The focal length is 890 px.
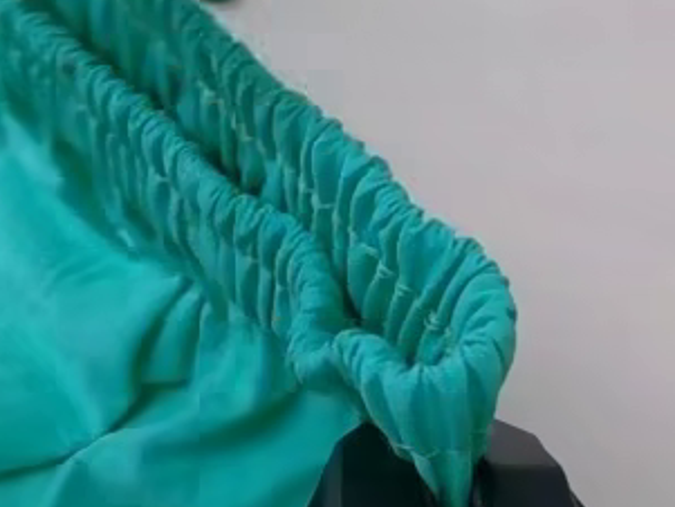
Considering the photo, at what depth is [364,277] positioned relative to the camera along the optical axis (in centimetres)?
9.3

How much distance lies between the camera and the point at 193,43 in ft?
0.371

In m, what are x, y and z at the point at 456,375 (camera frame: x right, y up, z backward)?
(0.010, -0.010, -0.073)

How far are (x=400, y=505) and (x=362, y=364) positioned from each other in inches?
0.65

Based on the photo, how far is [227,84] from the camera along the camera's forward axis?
10.9cm

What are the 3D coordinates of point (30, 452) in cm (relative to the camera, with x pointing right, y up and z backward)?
(-4.4, -2.8, -12.3)

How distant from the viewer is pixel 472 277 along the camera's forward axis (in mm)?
84

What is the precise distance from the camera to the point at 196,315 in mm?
123

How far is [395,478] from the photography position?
0.232 ft

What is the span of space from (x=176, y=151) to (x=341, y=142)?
2.4cm

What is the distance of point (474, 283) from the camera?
0.083m

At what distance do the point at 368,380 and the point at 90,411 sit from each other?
5.9cm

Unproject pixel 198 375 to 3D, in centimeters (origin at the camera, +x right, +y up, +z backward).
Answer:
(-1.9, -1.7, -12.1)

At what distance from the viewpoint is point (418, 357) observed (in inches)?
3.42

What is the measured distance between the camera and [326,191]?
0.322 ft
